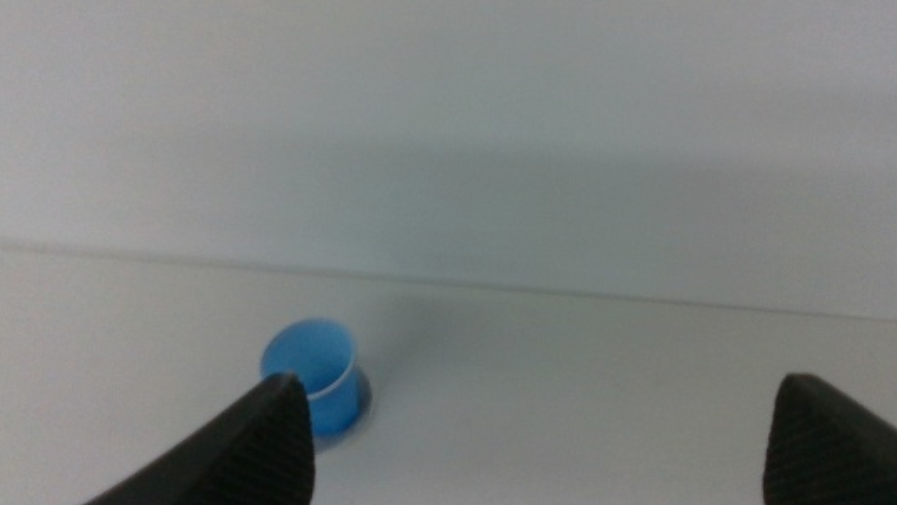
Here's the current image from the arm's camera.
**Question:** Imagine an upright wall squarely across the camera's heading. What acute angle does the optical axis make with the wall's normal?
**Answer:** 48 deg

